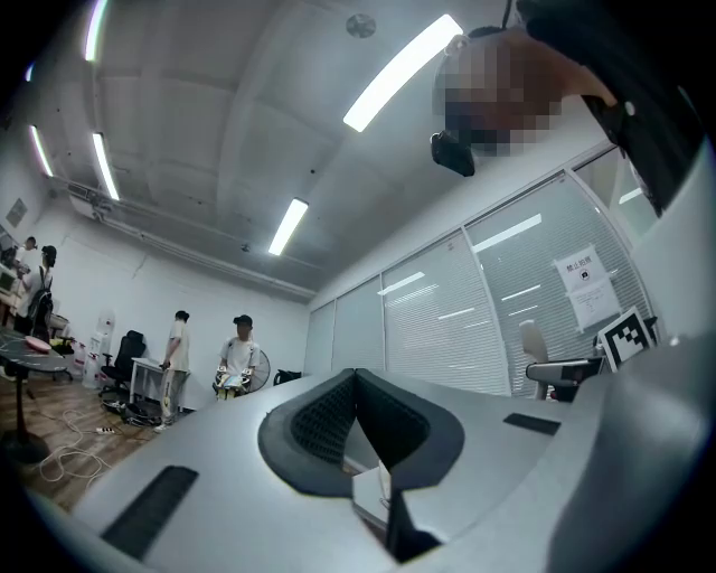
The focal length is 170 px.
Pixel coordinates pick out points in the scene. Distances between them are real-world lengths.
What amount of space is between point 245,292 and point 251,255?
836 mm

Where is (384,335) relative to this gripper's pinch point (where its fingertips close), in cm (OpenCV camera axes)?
(30.4, 48.0, 166.2)

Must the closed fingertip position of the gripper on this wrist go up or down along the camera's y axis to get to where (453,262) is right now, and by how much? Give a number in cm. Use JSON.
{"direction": "up", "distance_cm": 26.4}

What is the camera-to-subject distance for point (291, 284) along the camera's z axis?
3278 millimetres

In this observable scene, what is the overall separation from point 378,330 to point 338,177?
2172 millimetres

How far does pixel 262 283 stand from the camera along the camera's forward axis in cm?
310.3

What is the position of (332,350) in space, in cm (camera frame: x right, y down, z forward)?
(-35.0, 100.7, 250.4)

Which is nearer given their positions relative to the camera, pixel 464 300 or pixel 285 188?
pixel 464 300

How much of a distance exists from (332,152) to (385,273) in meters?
1.775

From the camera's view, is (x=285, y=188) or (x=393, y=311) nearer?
(x=393, y=311)

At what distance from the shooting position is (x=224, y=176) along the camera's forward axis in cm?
204.0

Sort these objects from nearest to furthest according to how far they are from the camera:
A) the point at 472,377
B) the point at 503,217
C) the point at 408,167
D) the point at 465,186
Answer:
the point at 472,377 < the point at 503,217 < the point at 465,186 < the point at 408,167

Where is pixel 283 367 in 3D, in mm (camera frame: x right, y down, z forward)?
(-1431, 1632, 3028)

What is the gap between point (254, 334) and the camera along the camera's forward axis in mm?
2953

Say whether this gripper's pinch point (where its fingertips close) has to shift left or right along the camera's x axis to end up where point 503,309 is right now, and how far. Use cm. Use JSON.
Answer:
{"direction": "right", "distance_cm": 101.9}

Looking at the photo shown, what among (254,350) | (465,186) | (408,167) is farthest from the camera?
(408,167)

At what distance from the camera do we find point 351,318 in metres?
2.372

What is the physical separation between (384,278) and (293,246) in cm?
235.2

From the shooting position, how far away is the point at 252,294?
3.196m

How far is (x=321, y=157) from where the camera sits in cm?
196.2

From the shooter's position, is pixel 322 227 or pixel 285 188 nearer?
pixel 285 188

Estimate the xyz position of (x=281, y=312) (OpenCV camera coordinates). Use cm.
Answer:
(-159.2, 57.7, 343.5)

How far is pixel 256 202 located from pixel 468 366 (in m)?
3.659

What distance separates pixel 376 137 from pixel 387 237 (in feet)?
4.317

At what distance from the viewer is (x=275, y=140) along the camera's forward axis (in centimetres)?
171.3

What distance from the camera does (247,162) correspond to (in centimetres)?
193.2

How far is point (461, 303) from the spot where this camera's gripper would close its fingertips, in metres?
1.397
